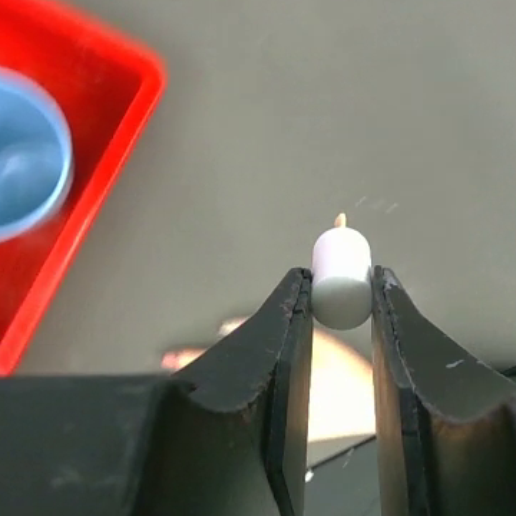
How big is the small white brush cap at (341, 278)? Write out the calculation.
Real size ≈ 2.8 cm
Endpoints: (341, 227), (341, 330)
Apparent size = 330 − 227 = 103 px
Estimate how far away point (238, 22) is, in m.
0.462
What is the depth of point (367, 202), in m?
0.483
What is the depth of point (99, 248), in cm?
41.8
